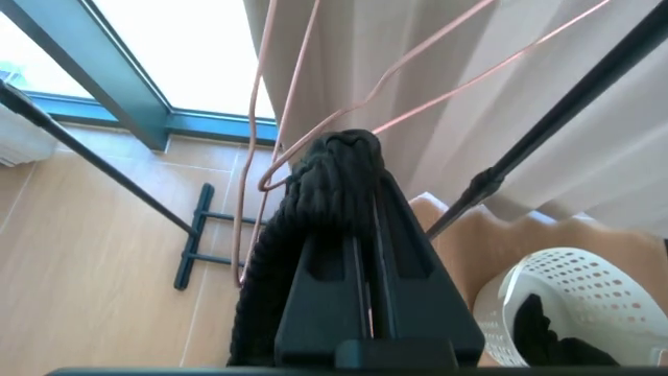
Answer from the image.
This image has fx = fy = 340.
farthest of the point at <432, 26> and the point at <28, 144>	point at <28, 144>
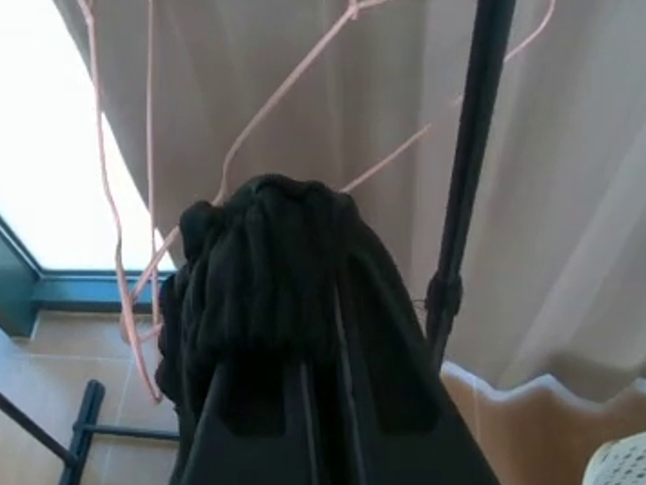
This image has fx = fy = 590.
farthest of the point at <401, 93> and the point at <69, 191>	point at <69, 191>
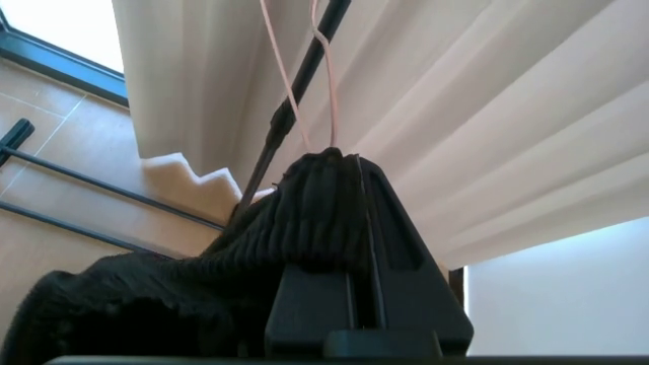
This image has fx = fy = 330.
farthest of the point at <185, 105> and the point at <97, 50>	point at <97, 50>
